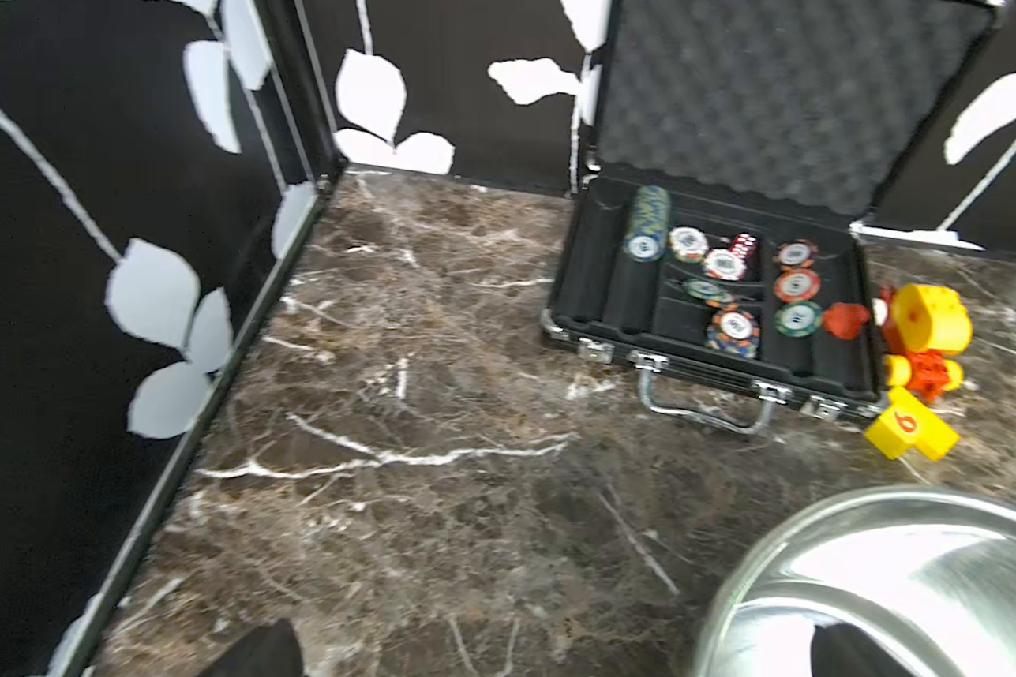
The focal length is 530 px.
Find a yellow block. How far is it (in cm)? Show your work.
Pixel: (909, 427)
Endpoints: (883, 412), (938, 459)
Apparent size = sqrt((938 - 883)^2 + (459 - 412)^2) = 72 px
True size: about 6.4 cm
Distance = focal length * true size / apparent size = 530 * 6.4 / 72 = 47.1 cm
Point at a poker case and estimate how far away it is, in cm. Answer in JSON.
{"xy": [783, 65], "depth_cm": 46.5}
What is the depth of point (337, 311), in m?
0.496
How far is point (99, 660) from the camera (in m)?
0.334
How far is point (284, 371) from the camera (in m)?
0.457
